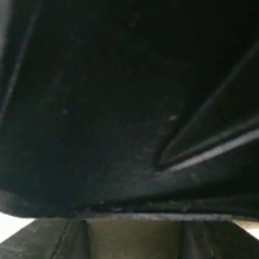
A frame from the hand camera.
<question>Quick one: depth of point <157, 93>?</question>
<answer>5.2 cm</answer>
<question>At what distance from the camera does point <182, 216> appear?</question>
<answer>6.9 cm</answer>
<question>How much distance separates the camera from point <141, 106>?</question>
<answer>5.4 cm</answer>
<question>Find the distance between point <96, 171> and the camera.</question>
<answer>6.6 cm</answer>
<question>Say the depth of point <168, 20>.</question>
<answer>4.4 cm</answer>
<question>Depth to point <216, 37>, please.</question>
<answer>4.5 cm</answer>
